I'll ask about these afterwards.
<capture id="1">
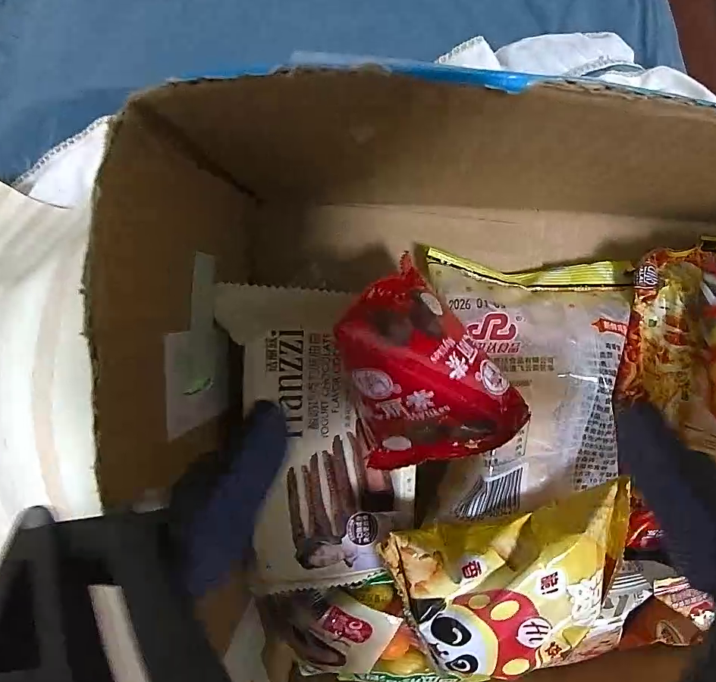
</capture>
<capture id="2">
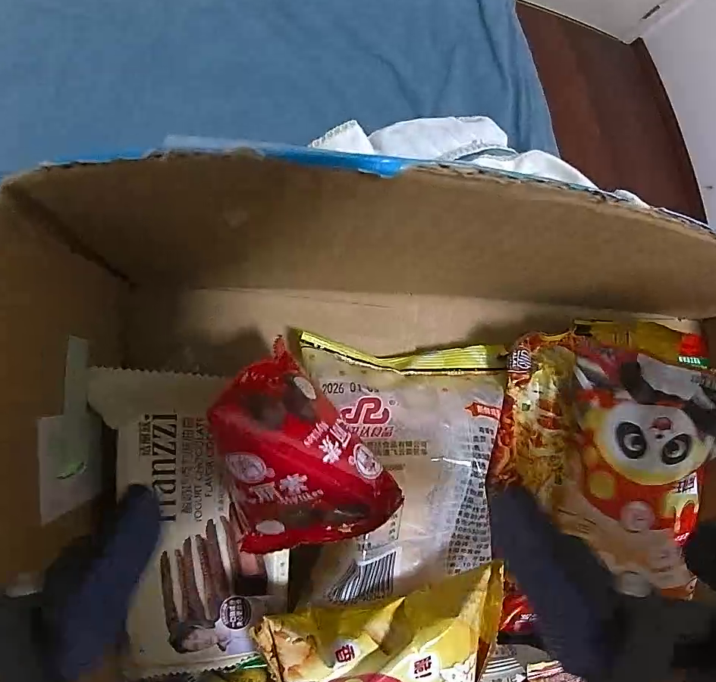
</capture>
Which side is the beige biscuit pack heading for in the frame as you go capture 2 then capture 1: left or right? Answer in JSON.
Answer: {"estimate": "right"}
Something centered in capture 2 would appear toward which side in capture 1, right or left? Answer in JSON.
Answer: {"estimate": "right"}
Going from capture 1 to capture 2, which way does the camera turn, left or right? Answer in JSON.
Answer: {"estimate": "right"}
